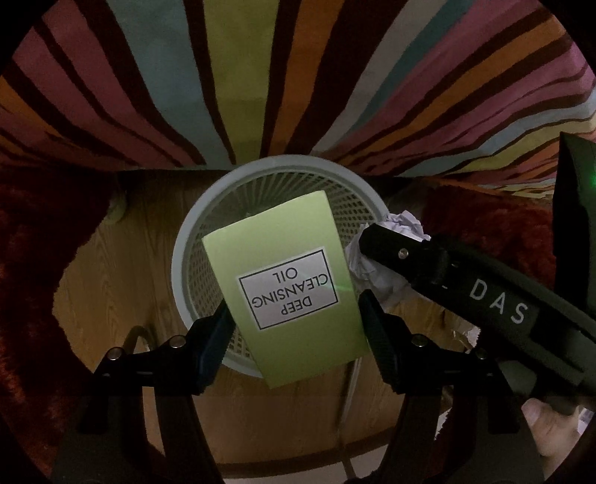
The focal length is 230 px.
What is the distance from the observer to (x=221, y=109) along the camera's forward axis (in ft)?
0.390

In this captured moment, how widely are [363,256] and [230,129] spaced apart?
0.130 meters

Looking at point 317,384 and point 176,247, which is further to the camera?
point 317,384

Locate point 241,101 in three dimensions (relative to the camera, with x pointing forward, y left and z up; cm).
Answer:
(11.2, 3.3, 8.2)

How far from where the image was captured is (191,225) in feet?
0.613

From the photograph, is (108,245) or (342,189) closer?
(342,189)

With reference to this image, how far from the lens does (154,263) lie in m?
0.379

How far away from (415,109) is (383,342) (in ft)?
0.459

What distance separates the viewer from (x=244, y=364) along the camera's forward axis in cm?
22.1

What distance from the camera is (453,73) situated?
0.247ft

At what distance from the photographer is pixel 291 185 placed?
27.7cm

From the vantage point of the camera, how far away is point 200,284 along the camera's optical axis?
9.54 inches

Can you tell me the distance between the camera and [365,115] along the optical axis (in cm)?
13.4

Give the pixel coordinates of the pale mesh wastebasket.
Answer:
[194,238]

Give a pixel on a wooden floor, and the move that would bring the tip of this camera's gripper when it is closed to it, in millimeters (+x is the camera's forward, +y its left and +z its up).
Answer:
[123,268], offset (231, 350, -20)

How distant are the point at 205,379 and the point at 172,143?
0.594 feet

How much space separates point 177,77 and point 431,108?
153 millimetres

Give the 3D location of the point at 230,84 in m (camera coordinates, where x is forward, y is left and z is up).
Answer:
(0.096, 0.035, 0.083)

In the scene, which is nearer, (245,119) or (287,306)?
(287,306)

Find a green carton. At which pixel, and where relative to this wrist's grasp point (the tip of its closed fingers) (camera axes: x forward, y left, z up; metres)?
(291, 283), offset (-0.041, 0.002, 0.018)

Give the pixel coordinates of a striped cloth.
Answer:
(224,75)
